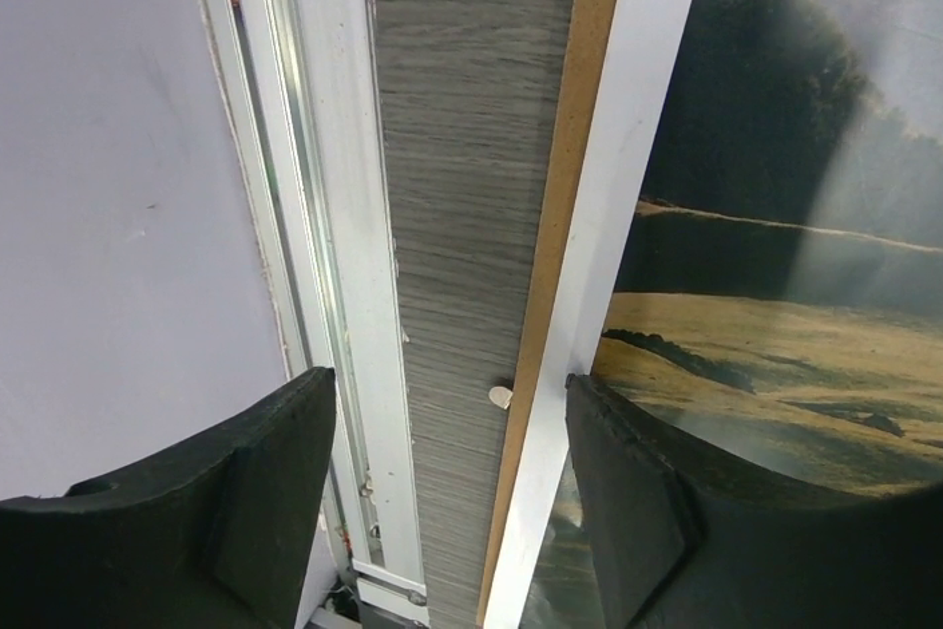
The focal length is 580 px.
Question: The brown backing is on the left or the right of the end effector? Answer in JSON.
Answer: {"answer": "right"}

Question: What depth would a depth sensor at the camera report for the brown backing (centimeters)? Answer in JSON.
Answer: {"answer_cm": 11.1}

